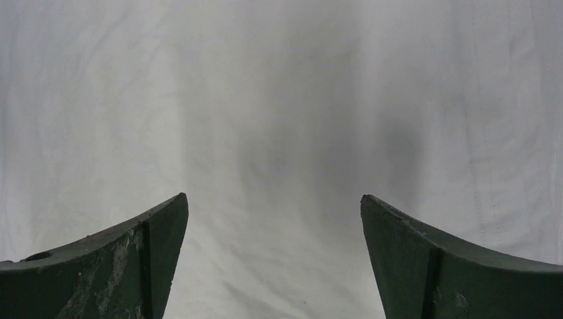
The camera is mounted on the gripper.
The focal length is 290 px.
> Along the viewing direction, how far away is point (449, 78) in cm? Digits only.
14.8
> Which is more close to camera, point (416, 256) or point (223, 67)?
point (416, 256)
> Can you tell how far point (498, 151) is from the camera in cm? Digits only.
14.5
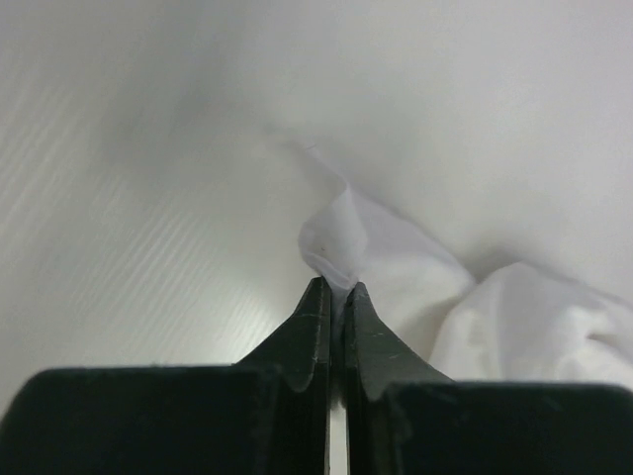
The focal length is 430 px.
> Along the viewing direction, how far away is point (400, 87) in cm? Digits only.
25.1
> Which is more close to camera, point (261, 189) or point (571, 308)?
point (261, 189)
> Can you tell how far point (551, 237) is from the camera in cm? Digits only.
31.8
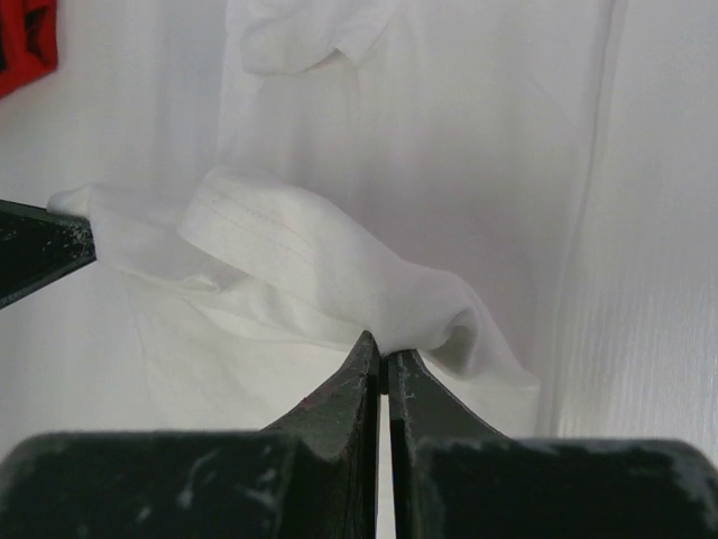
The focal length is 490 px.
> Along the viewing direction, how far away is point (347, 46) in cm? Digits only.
26.5
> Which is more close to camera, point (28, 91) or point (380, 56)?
point (380, 56)
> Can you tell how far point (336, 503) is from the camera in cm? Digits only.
5.2
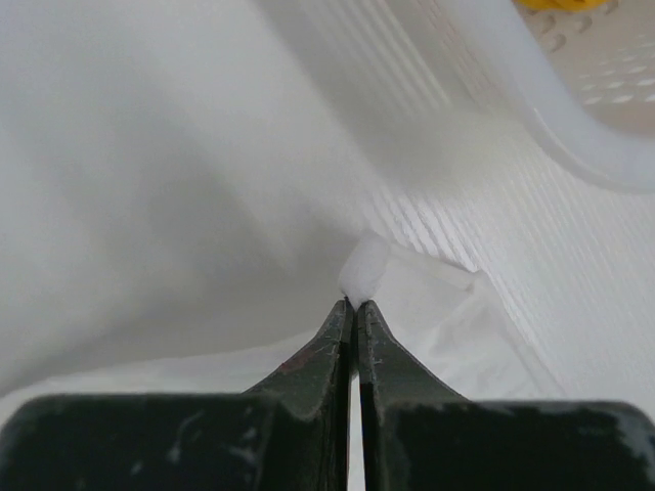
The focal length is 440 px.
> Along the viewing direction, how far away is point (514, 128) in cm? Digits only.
20.2
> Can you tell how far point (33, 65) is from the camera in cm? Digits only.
19.6
